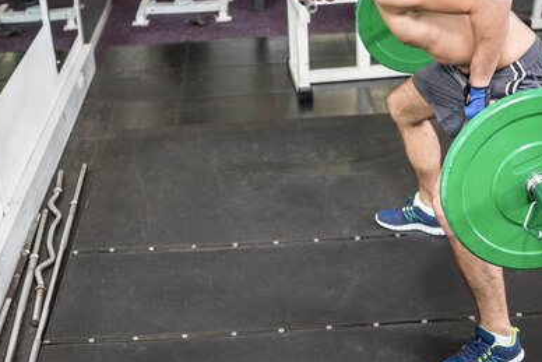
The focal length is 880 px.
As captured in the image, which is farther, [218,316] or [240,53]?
[240,53]

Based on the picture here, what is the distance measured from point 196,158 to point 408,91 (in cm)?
103

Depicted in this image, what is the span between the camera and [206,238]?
276 centimetres

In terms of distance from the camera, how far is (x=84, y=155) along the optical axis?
11.2 ft

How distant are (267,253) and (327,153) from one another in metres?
0.72

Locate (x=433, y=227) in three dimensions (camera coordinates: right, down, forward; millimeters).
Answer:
(507, 143, 2729)

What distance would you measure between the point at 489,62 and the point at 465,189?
0.34 metres

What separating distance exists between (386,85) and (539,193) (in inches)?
86.3

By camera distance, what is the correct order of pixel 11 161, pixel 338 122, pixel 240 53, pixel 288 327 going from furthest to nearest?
1. pixel 240 53
2. pixel 338 122
3. pixel 11 161
4. pixel 288 327

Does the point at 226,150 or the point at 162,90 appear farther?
the point at 162,90

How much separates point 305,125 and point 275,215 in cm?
74

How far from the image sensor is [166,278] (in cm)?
257

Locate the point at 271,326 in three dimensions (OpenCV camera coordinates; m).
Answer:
(0.00, 0.39, 2.35)

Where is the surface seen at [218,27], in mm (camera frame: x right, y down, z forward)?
(-286, -839, 4796)

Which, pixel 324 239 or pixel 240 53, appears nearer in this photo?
pixel 324 239

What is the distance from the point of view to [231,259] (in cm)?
265

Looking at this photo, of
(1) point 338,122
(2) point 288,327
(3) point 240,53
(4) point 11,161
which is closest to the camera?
(2) point 288,327

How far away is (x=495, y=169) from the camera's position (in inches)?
70.7

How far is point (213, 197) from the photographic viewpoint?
2990 millimetres

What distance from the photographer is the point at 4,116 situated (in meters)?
2.88

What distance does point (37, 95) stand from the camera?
329cm

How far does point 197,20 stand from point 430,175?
2.52 meters

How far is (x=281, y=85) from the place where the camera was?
400 cm
